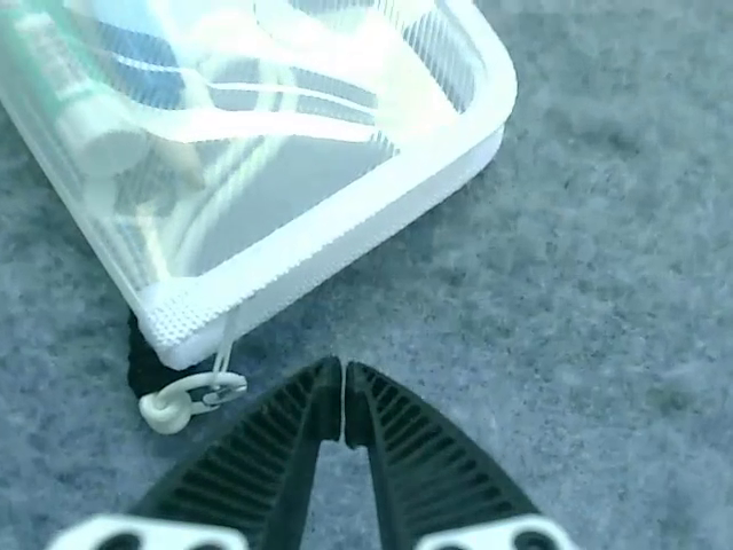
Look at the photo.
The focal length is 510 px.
checking depth order, the spot at (267, 105) or the spot at (254, 248) nearer the camera?

spot at (254, 248)

Measured from the camera, is the spot at (640, 83) farther than the spot at (44, 277)? Return a boolean.

true

From the camera, how far is the pouch at (276, 172) in mm? Just the number.

158

What's the camera depth reading for the spot at (439, 432) in mm? Just the number.

100

Estimate depth: the spot at (391, 234). [mm] Just the number.

151

the depth at the spot at (590, 102) in mm? Just the number.

175

Can you estimate how far the spot at (254, 248) is from the pouch at (276, 172) in mm? Just the number.

39

